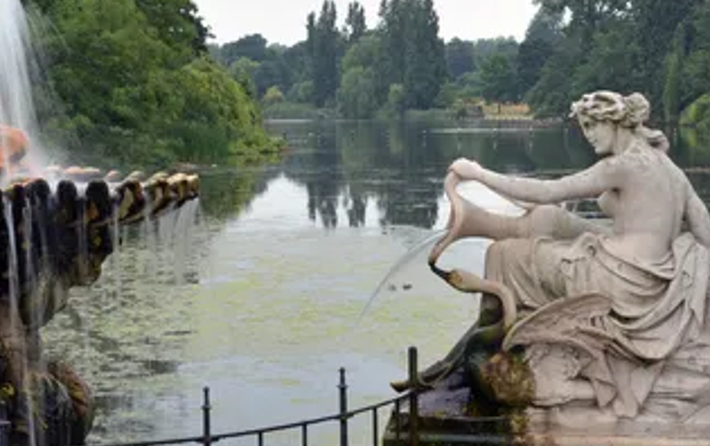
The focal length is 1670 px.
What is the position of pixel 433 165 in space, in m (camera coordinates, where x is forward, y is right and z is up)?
(62.73, 2.96, 2.16)

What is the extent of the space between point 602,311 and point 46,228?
276cm

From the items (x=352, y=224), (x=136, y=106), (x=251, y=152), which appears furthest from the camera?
(x=251, y=152)

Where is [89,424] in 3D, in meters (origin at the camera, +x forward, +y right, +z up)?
(9.05, -1.45, -1.10)

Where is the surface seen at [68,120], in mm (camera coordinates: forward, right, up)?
(39555, -6828, 2448)

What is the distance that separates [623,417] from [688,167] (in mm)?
47612

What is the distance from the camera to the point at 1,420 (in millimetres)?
8392

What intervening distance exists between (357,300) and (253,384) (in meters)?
6.26

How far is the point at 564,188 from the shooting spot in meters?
8.03

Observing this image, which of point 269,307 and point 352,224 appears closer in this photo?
point 269,307

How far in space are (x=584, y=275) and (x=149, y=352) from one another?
33.3 ft

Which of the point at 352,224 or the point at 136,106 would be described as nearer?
the point at 352,224

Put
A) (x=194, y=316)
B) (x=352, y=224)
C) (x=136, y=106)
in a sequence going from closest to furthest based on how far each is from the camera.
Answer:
1. (x=194, y=316)
2. (x=352, y=224)
3. (x=136, y=106)

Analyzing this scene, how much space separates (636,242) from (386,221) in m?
27.3

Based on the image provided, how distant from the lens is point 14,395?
860 centimetres

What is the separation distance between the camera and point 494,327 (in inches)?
320

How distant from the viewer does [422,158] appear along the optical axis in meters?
69.7

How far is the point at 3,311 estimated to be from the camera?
8.63 m

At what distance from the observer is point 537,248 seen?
8125 mm

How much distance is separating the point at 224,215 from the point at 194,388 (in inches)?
854

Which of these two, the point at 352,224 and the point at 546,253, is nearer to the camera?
the point at 546,253

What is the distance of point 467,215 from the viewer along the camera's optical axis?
816 centimetres

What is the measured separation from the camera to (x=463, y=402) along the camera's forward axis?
827 cm
